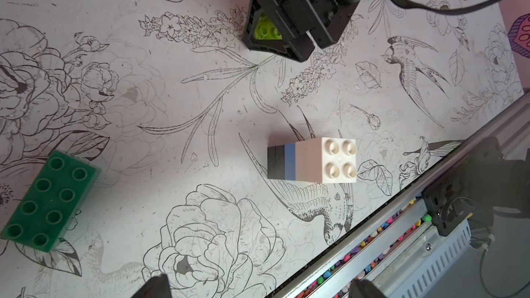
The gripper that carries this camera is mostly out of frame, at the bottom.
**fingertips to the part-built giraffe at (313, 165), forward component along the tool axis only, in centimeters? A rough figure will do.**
10cm

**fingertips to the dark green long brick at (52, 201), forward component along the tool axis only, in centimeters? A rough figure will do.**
8cm

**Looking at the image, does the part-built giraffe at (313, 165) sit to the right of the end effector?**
Yes

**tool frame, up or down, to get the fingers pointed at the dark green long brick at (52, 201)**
Down

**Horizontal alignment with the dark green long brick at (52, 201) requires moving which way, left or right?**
Left

